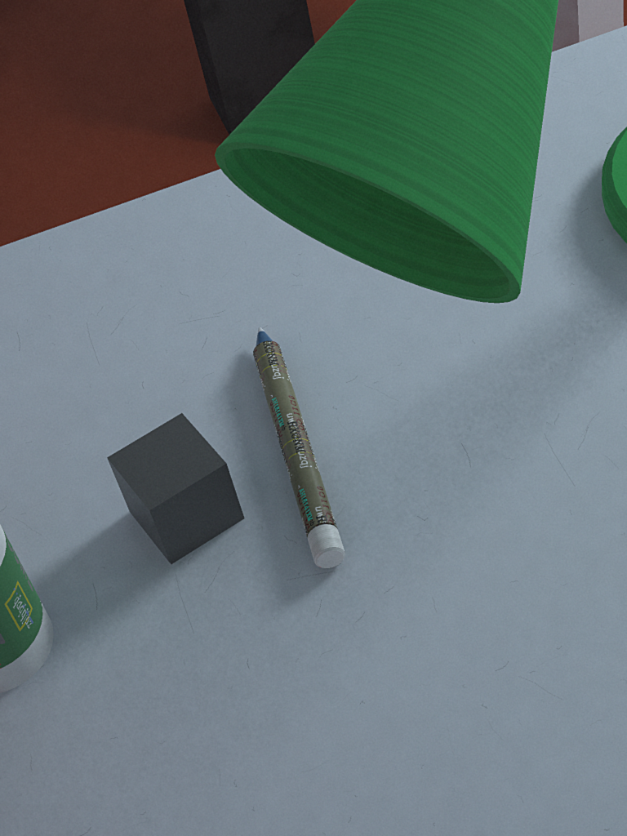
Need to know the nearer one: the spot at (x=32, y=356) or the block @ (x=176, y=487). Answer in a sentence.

The closer one is the block @ (x=176, y=487).

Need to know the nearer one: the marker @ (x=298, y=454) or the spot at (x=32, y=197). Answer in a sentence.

The closer one is the marker @ (x=298, y=454).

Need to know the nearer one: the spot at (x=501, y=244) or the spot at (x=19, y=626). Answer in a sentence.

The closer one is the spot at (x=501, y=244).

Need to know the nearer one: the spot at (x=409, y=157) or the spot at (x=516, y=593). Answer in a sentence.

The closer one is the spot at (x=409, y=157).

